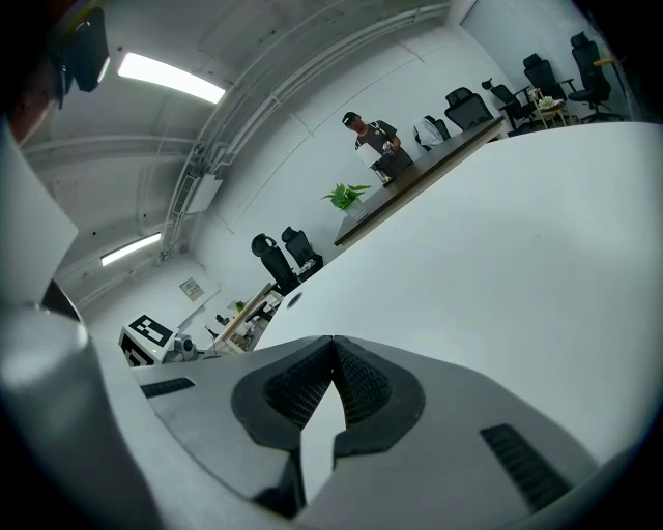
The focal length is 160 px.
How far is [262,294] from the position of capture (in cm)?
190.1

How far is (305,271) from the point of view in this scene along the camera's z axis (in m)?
2.558

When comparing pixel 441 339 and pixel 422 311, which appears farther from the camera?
pixel 422 311

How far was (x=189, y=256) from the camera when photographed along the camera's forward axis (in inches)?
148.62

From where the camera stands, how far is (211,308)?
3606 mm

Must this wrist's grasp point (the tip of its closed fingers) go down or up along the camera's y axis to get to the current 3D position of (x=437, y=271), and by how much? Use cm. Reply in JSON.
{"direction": "up", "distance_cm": 4.0}

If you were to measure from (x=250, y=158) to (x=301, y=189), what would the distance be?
130.7cm

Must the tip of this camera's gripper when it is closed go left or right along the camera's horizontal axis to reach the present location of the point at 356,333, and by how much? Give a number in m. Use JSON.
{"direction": "right", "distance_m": 0.037}

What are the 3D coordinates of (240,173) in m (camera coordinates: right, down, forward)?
(-1.900, -1.797, 2.725)

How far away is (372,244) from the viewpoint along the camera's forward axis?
38.4 centimetres

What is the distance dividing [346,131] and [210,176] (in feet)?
8.385

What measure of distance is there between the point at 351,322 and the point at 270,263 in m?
1.109

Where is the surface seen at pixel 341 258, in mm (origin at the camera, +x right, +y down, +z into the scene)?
(26, -7, 487)

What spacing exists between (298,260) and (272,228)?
0.986 metres

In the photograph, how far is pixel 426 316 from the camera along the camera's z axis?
13.3 centimetres

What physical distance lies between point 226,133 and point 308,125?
152.8 cm

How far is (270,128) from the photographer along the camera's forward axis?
2316mm

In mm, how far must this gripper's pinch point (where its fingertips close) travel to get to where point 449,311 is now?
112

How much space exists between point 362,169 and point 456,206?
2600 millimetres

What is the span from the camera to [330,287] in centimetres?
36.7

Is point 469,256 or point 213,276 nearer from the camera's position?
point 469,256

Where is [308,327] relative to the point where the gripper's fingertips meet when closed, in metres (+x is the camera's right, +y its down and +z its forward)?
(-0.041, 0.076, 0.179)

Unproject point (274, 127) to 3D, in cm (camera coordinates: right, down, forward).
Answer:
(-109.8, -247.2, 230.6)

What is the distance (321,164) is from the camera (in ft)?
8.090

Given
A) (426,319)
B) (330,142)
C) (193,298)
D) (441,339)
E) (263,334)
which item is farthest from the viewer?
(193,298)

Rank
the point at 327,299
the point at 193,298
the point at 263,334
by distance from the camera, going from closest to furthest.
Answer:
the point at 327,299
the point at 263,334
the point at 193,298

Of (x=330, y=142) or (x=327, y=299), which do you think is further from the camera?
(x=330, y=142)
